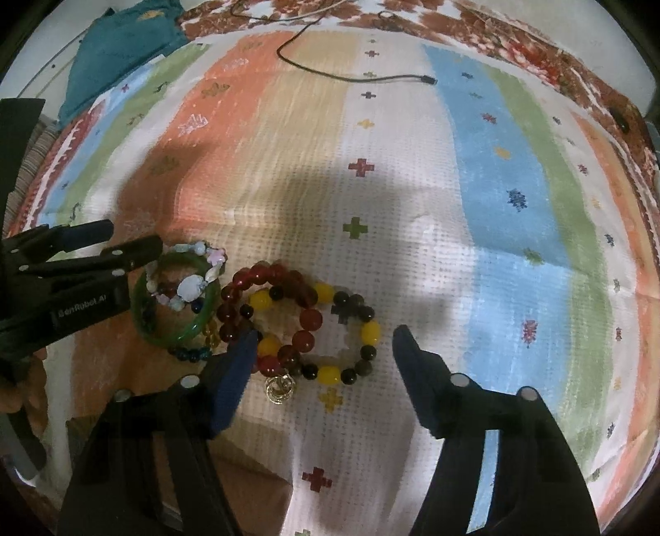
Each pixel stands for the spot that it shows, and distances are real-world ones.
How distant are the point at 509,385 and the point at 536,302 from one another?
67 mm

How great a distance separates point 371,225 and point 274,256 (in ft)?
0.226

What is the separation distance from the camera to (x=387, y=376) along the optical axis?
14.1cm

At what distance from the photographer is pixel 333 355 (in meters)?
0.148

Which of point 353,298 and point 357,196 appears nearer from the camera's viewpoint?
point 353,298

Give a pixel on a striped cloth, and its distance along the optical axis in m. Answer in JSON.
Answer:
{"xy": [474, 173], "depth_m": 0.185}

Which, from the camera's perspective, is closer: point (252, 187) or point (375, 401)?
point (375, 401)

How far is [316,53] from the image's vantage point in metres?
0.258

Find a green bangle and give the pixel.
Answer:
(177, 330)

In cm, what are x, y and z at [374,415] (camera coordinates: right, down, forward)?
(2.7, 8.8, 13.4)

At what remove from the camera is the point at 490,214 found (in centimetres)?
17.1

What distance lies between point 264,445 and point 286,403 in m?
0.035

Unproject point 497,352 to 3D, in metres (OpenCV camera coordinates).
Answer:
(0.116, 0.057, 0.140)

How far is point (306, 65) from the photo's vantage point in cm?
24.6

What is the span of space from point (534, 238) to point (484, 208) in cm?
5.6

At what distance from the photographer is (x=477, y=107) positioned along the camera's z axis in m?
0.220

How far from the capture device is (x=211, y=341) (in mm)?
153

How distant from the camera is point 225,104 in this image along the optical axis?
0.227 meters
